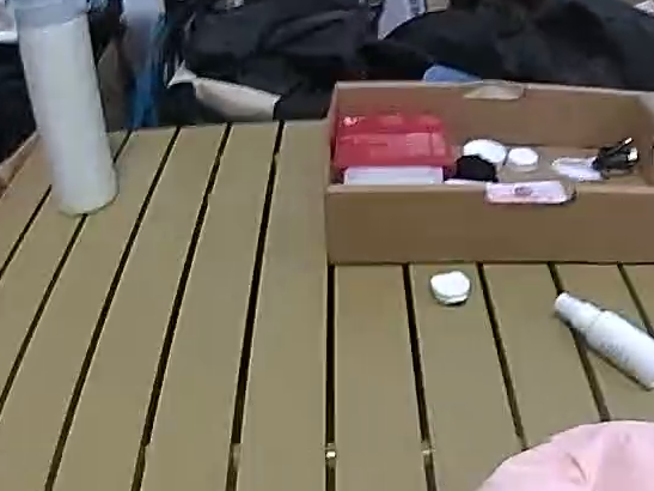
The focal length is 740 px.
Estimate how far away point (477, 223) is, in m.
0.54
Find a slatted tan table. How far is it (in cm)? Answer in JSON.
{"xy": [188, 370], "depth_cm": 47.2}
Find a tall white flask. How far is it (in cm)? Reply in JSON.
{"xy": [62, 101], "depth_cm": 54.1}
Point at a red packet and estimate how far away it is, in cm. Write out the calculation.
Location: (391, 143)
Opposite edges: (334, 147), (443, 137)
Size in the image = √((443 − 334)² + (147 − 137)²) = 109 px
Physical size ≈ 9.8 cm
Distance = focal length × physical size / size in the image = 740 × 9.8 / 109 = 66.5 cm
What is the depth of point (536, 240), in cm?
55.6
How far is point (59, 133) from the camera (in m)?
0.56
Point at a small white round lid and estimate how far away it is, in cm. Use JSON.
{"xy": [451, 286], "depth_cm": 52.6}
